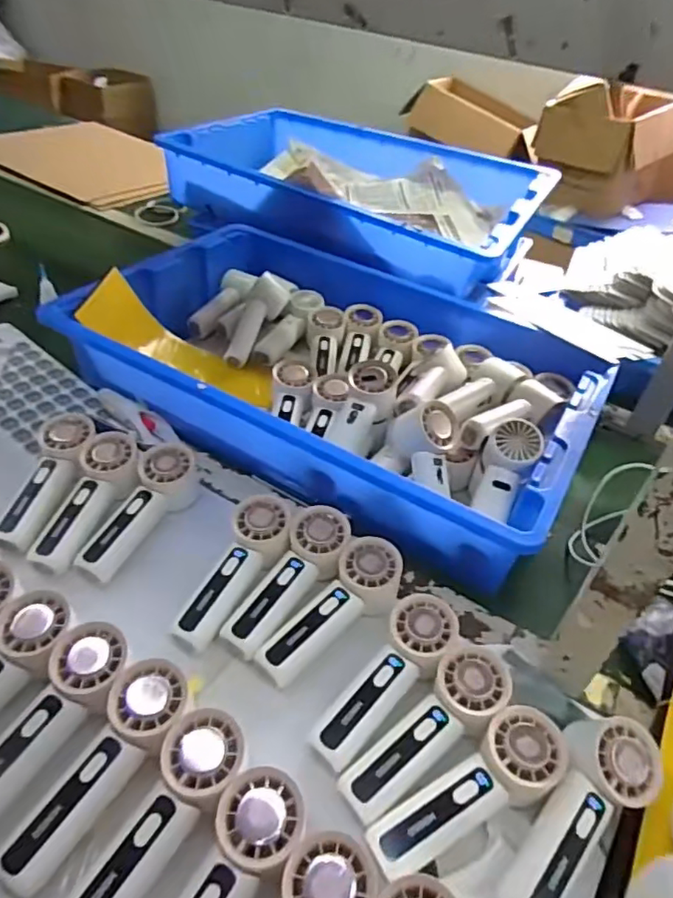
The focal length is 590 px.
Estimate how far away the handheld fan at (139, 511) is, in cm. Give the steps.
Edge pixels: (187, 446), (100, 582)
Real size ≈ 15.9 cm
Size in pixels = √((187 - 100)² + (582 - 446)²) = 161 px
Depth = focal length · real size / size in pixels = 590 · 15.9 / 161 = 58.3 cm
